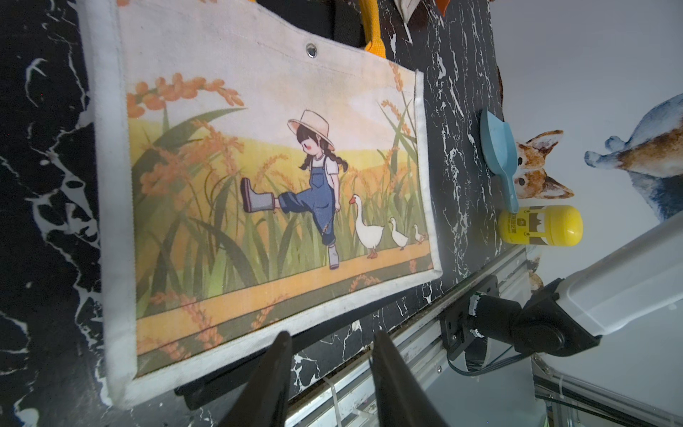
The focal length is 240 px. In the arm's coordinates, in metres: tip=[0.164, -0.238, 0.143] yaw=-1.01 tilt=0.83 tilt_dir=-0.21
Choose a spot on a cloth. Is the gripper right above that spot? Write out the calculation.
Cloth: at (314, 200)
Spot straight below the gripper: (247, 290)
Gap right in the image ≈ 0.059 m
Gap up in the image ≈ 0.067 m
Image right, in the arm's axes = (cos(yaw), sin(yaw)) = (cos(-1.01), sin(-1.01)) = (0.532, -0.847)
Image up, in the arm's axes = (-sin(yaw), cos(yaw)) = (0.847, 0.532)
Move = gap right × image right + gap up × image up = 0.059 × (0.532, -0.847) + 0.067 × (0.847, 0.532) = (0.088, -0.014) m
Goal = tip + move = (0.164, -0.238) + (0.088, -0.014) = (0.252, -0.252) m
Length of the move = √(0.088² + (-0.014)²) = 0.089 m
Lined up (within 0.02 m)? 0.089 ≥ 0.02, so no
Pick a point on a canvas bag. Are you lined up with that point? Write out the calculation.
Canvas bag: at (205, 74)
Spot straight below the gripper: (247, 290)
Gap right in the image ≈ -0.035 m
Gap up in the image ≈ 0.144 m
Image right, in the arm's axes = (cos(yaw), sin(yaw)) = (cos(-1.01), sin(-1.01)) = (0.532, -0.847)
Image up, in the arm's axes = (-sin(yaw), cos(yaw)) = (0.847, 0.532)
Move = gap right × image right + gap up × image up = -0.035 × (0.532, -0.847) + 0.144 × (0.847, 0.532) = (0.103, 0.106) m
Goal = tip + move = (0.164, -0.238) + (0.103, 0.106) = (0.267, -0.132) m
Length of the move = √(0.103² + 0.106²) = 0.148 m
Lined up (within 0.02 m)? 0.148 ≥ 0.02, so no
